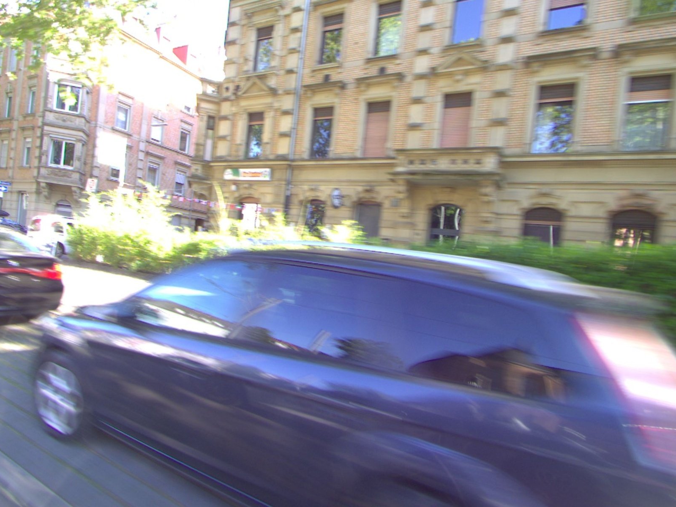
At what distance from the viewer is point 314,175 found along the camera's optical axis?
57.6ft

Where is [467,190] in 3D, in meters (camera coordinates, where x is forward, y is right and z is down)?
(14.65, 4.44, -2.08)

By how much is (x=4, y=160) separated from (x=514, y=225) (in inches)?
1395

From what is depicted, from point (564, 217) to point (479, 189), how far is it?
2740 millimetres

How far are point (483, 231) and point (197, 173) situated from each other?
43.9 feet

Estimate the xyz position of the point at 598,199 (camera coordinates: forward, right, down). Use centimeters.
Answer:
(1296, 776, -154)

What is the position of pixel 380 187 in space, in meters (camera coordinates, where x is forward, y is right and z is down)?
(16.17, 1.61, -2.43)

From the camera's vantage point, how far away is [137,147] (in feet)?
103

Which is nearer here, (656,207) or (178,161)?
(656,207)

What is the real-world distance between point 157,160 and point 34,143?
836cm

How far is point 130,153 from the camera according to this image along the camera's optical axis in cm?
3099

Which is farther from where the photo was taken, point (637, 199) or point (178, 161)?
point (178, 161)

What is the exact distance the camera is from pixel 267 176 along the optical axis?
18.2m

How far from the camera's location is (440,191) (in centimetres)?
1507

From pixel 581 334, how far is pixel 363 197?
15160 millimetres

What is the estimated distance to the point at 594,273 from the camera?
7571mm

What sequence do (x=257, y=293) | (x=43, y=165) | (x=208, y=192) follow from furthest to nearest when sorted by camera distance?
(x=43, y=165), (x=208, y=192), (x=257, y=293)

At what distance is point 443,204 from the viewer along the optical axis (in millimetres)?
15125

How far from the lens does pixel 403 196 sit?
14.9 m

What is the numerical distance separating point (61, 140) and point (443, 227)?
2579 cm

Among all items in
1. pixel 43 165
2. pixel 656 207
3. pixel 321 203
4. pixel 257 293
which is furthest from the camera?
pixel 43 165

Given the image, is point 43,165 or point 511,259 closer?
point 511,259

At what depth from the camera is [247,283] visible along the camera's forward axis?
7.28 ft
